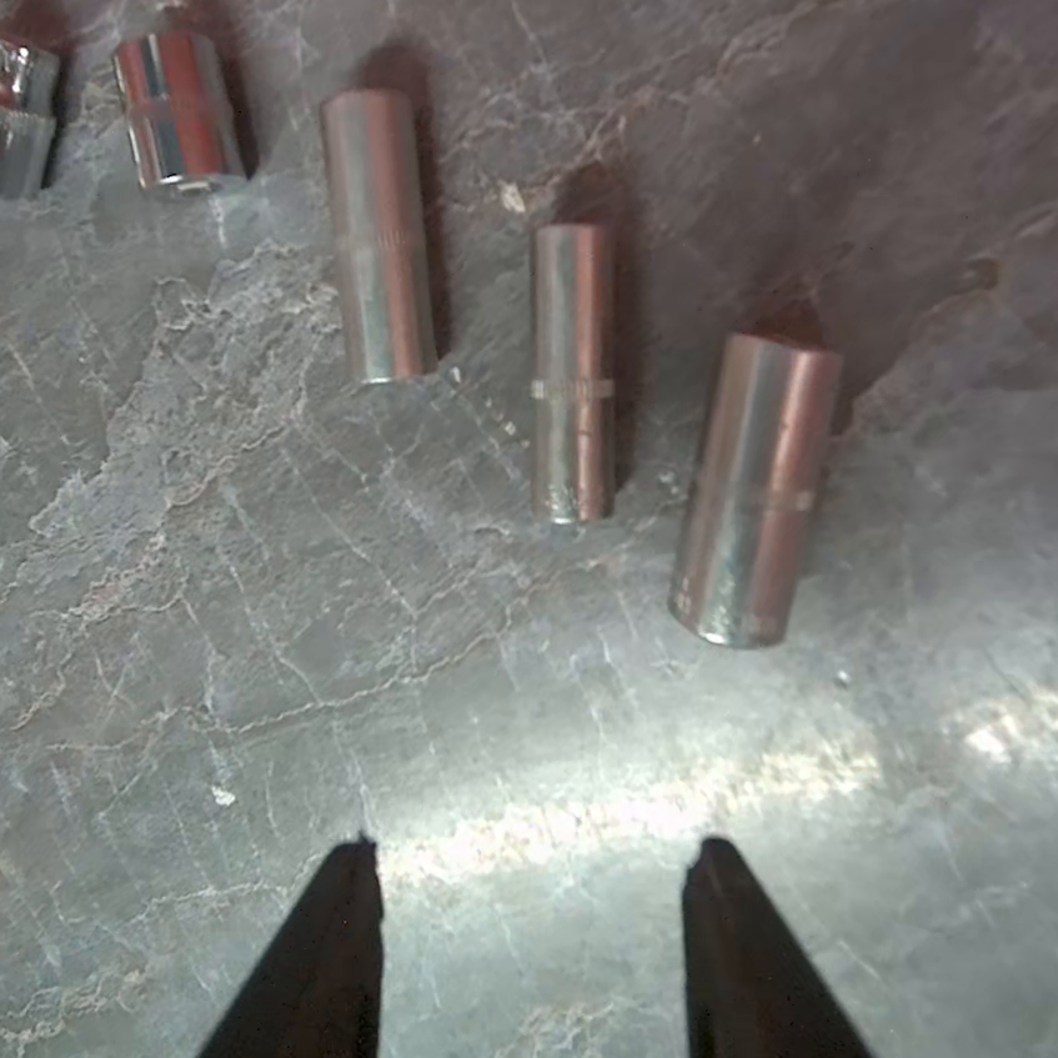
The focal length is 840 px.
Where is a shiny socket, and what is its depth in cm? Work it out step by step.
Position in the image: (364, 121)
Edge pixels: (334, 240), (424, 230)
Size in pixels = sqrt((424 - 334)**2 + (240 - 230)**2) = 91 px
True size ~ 1.6 cm
Depth = focal length * true size / size in pixels = 840 * 1.6 / 91 = 14.8 cm
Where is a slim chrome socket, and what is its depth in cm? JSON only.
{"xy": [572, 246], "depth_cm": 14.0}
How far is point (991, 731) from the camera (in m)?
0.142
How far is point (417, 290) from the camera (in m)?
0.152
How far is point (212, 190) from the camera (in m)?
0.171
